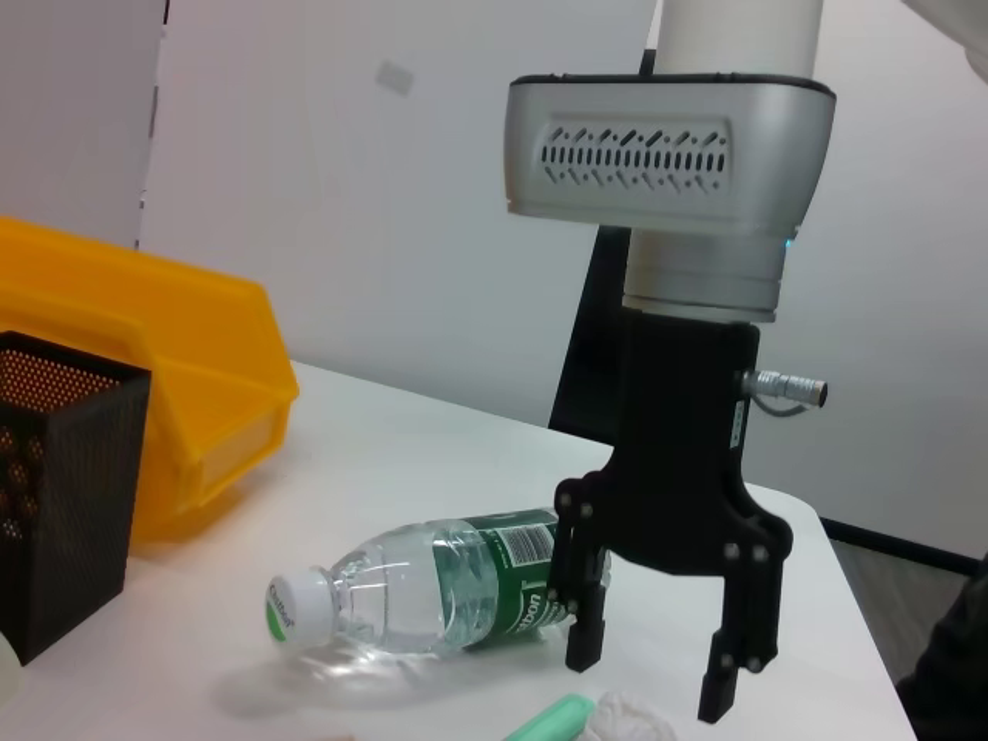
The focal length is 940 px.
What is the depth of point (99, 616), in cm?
41.9
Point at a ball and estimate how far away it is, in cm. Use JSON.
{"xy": [625, 718], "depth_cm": 37.6}
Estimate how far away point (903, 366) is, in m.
2.373
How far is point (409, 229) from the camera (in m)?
0.825
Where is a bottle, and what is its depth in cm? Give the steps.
Position in the image: (423, 592)
Edge pixels: (403, 526), (424, 654)
Span in the image = sqrt((424 - 403)^2 + (654 - 526)^2) = 130 px
Actual span ≈ 5.7 cm
Distance = focal length * actual span / span in the image = 940 * 5.7 / 130 = 41.2 cm
